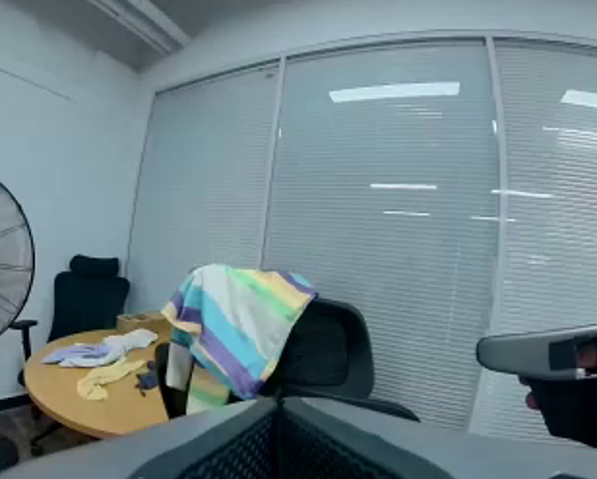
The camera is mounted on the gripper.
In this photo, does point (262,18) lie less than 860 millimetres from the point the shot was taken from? No
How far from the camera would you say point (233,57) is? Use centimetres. About 172.5 centimetres.
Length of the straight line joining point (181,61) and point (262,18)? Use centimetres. Looks like 69.4 centimetres.
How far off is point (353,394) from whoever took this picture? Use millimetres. Approximately 420 millimetres.
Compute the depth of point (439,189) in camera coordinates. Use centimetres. It's about 120.3 centimetres away.
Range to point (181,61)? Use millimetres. I'd estimate 1922 millimetres.
